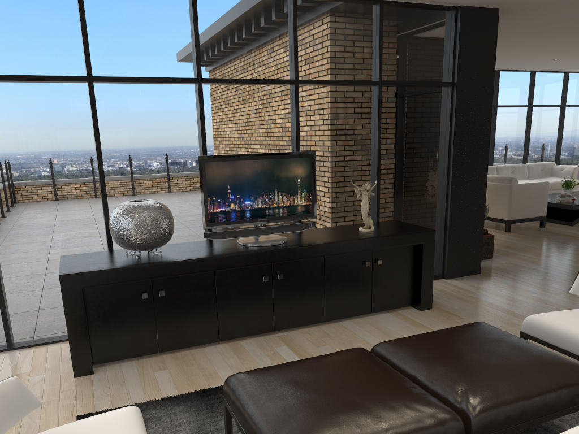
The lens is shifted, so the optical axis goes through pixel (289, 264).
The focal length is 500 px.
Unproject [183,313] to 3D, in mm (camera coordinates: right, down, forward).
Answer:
(-794, 368, 3739)

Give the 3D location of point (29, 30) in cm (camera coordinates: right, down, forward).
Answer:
(-186, -167, 356)

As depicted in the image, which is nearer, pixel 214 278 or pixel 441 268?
pixel 214 278

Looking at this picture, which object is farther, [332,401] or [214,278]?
[214,278]

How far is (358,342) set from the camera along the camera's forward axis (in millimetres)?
3899

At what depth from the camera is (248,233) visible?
4033mm

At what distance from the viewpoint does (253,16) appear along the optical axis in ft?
13.6

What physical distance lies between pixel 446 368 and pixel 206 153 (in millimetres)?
2708

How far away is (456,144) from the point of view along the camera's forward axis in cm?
511

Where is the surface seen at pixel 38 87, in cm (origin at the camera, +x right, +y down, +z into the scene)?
(-183, -130, 365)

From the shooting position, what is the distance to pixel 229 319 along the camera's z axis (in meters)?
3.90

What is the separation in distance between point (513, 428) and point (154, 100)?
3.40 meters

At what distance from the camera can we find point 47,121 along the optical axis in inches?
147

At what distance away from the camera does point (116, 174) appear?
3.99 meters

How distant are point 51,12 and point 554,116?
10.7m

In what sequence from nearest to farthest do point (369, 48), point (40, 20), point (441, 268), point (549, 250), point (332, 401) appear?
1. point (332, 401)
2. point (40, 20)
3. point (369, 48)
4. point (441, 268)
5. point (549, 250)

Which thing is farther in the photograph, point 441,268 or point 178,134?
point 441,268

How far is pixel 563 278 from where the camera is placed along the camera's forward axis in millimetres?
5371

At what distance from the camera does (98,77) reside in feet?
12.3

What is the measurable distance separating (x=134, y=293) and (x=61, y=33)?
6.46ft

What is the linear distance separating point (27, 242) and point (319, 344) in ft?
7.84

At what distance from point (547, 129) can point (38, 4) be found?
10.6 m

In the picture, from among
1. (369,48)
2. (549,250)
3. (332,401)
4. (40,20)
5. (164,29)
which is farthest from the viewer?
(549,250)
